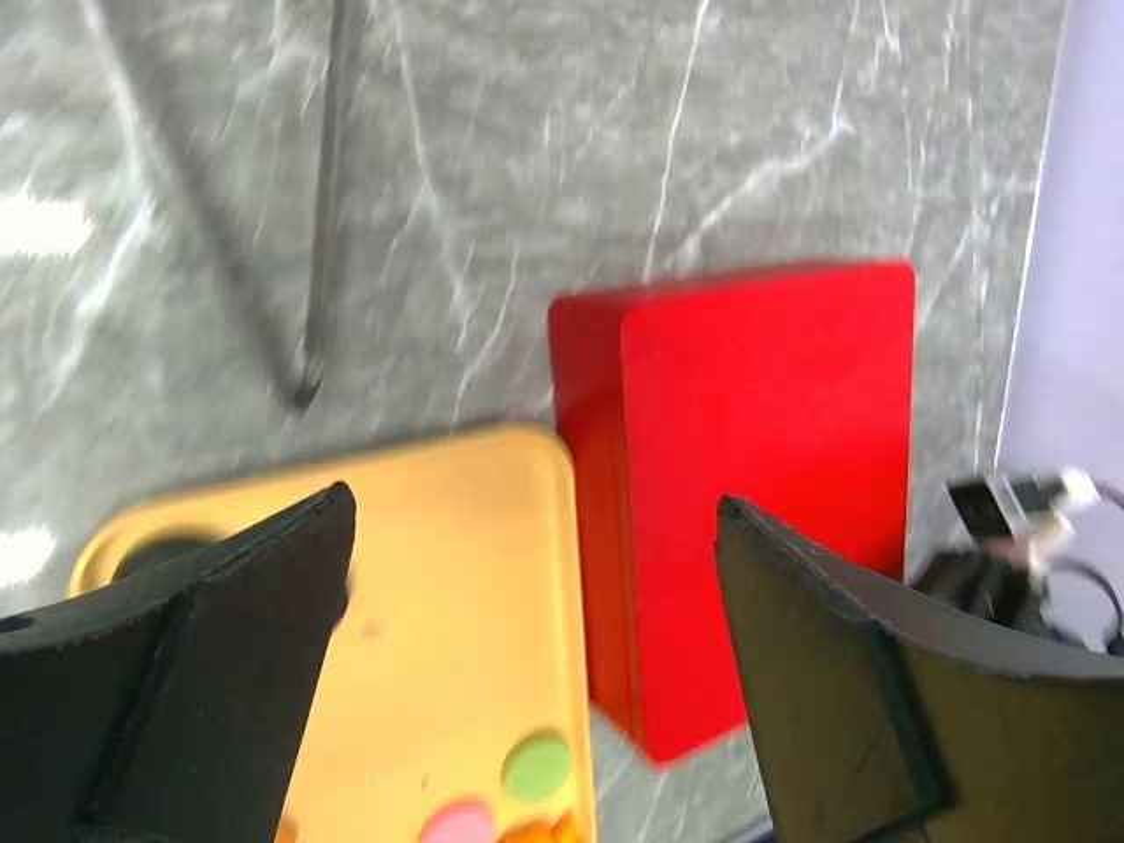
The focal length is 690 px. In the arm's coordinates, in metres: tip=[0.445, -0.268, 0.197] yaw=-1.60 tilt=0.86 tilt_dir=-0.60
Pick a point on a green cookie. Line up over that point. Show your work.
Green cookie: pixel (538, 766)
Spot straight below the gripper: (328, 399)
Error right in the image: about 0.108 m
Error up in the image: about -0.224 m
Image right, in the arm's axes = (cos(yaw), sin(yaw)) = (cos(-1.60), sin(-1.60)) = (-0.029, -1.000)
Image up, in the arm's axes = (-sin(yaw), cos(yaw)) = (1.000, -0.029)
Move = error right * image right + error up * image up = 0.108 * (-0.029, -1.000) + (-0.224) * (1.000, -0.029) = (-0.227, -0.102) m
Target = tip + move = (0.445, -0.268) + (-0.227, -0.102) = (0.218, -0.370) m
Length of the move = sqrt((-0.227)^2 + (-0.102)^2) = 0.249 m
Lined up to begin with (within 0.02 m)? 0.249 >= 0.02, so no
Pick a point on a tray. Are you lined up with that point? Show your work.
Tray: pixel (457, 562)
Spot straight below the gripper: (328, 399)
Error right in the image: about 0.060 m
Error up in the image: about -0.087 m
Image right, in the arm's axes = (cos(yaw), sin(yaw)) = (cos(-1.60), sin(-1.60)) = (-0.029, -1.000)
Image up, in the arm's axes = (-sin(yaw), cos(yaw)) = (1.000, -0.029)
Move = error right * image right + error up * image up = 0.060 * (-0.029, -1.000) + (-0.087) * (1.000, -0.029) = (-0.089, -0.057) m
Target = tip + move = (0.445, -0.268) + (-0.089, -0.057) = (0.356, -0.325) m
Length of the move = sqrt((-0.089)^2 + (-0.057)^2) = 0.106 m
Lined up (within 0.02 m)? 0.106 >= 0.02, so no
